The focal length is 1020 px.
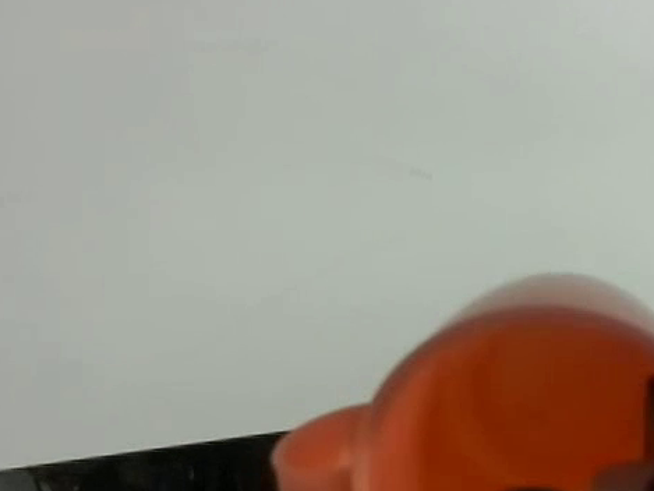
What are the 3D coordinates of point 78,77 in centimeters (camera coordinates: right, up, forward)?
(-10.9, 7.5, 49.7)

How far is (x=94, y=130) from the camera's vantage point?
51.2 cm

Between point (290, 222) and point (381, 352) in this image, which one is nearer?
point (290, 222)

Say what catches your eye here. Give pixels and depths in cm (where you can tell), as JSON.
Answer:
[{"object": "handle", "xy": [320, 473]}, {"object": "cup", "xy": [519, 433], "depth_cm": 17.7}]

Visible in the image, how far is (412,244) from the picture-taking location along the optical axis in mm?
546

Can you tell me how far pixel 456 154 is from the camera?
0.513 m

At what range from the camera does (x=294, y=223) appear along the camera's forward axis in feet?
1.772

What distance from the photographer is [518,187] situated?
0.523 metres

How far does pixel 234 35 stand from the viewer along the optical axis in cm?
48.2

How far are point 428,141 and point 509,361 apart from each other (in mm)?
339

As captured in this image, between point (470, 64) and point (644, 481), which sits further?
point (470, 64)

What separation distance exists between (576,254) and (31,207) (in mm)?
278

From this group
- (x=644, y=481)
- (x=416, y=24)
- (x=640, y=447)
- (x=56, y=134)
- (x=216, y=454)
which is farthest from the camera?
(x=216, y=454)

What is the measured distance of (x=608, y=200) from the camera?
52.5 cm

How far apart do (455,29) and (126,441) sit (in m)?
0.324

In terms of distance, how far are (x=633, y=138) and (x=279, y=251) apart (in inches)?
7.60

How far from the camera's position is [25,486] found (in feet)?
4.543

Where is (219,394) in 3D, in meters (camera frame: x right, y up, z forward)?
(-0.061, -0.087, 0.614)
